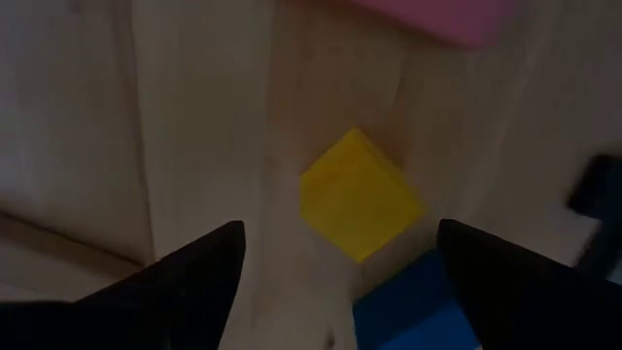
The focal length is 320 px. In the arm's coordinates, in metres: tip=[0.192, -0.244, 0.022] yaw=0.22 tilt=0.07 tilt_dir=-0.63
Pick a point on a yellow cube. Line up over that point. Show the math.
Yellow cube: pixel (360, 194)
Where the gripper would land: (342, 232)
Offset right in the picture ≈ 0.005 m
Offset up in the picture ≈ 0.015 m
Picture right, in the arm's axes = (cos(yaw), sin(yaw)) = (cos(0.22), sin(0.22)) = (0.976, 0.218)
Picture up, in the arm's axes = (-sin(yaw), cos(yaw)) = (-0.218, 0.976)
Move = offset right × picture right + offset up × picture up = 0.005 × (0.976, 0.218) + 0.015 × (-0.218, 0.976) = (0.002, 0.016) m
Goal = tip + move = (0.192, -0.244) + (0.002, 0.016) = (0.194, -0.228) m
Distance to move = √(0.002² + 0.016²) = 0.016 m
Lined up before the move (within 0.02 m)? 0.016 < 0.02, so yes
